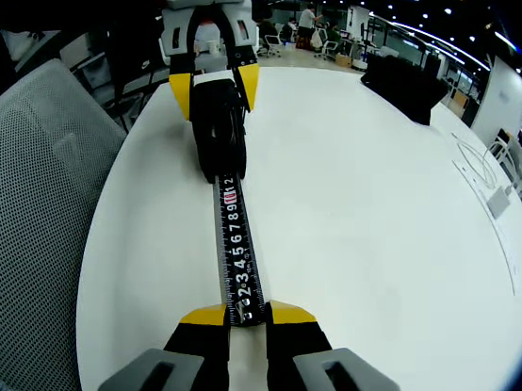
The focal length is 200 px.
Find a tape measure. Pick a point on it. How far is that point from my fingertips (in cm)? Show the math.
Where the fingertips would meet: at (247, 302), depth ≈ 12.5 cm
Tape measure: at (239, 278), depth ≈ 12.9 cm
Ahead = object depth - fingertip depth = 12.9 - 12.5 = 0.4 cm
Right of the fingertips ≈ -0.5 cm
Down from the fingertips ≈ -1.6 cm
Total distance = √(ahead² + right² + down²) = √(0.4² + (-0.5)² + (-1.6)²) = 1.7 cm
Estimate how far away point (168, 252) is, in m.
0.15
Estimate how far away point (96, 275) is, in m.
0.14
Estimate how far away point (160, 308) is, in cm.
12.5
